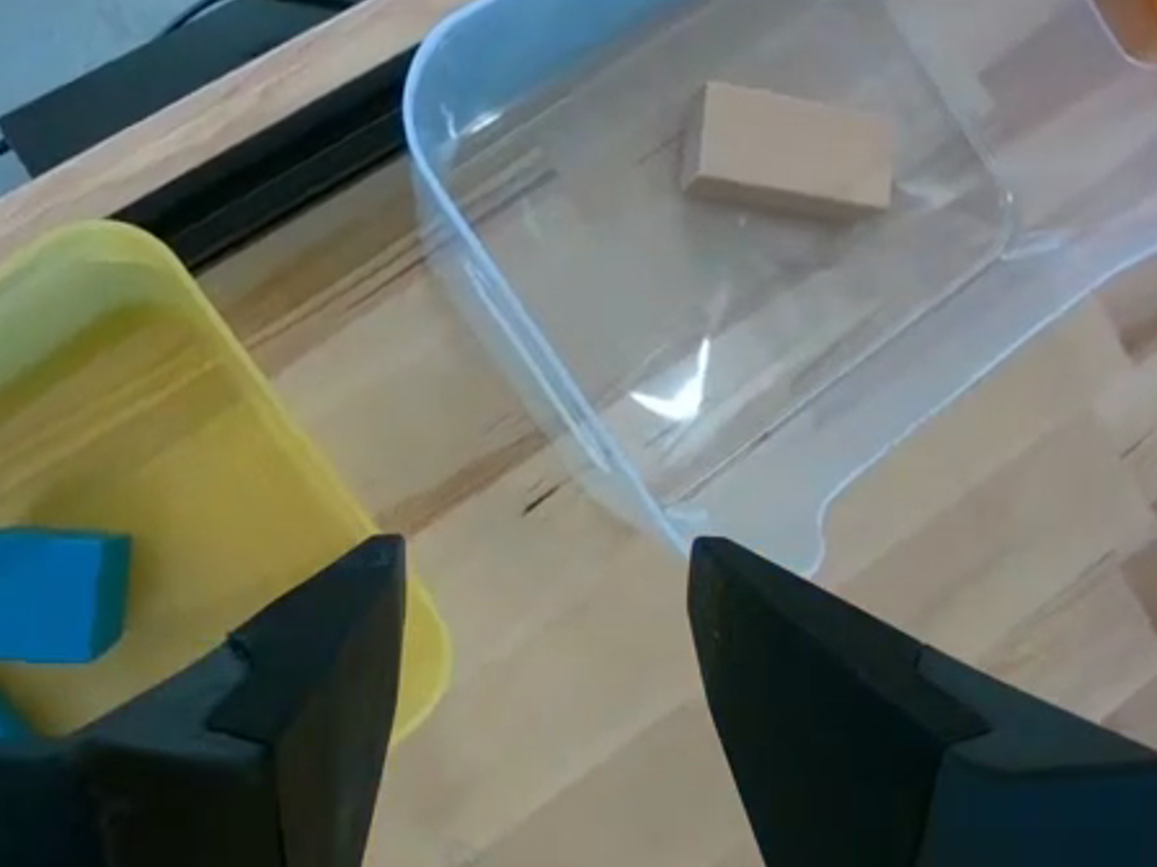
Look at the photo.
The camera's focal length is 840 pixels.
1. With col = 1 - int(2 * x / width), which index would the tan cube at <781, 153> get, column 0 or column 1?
Column 0
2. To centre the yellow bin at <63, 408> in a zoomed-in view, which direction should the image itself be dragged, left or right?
Right
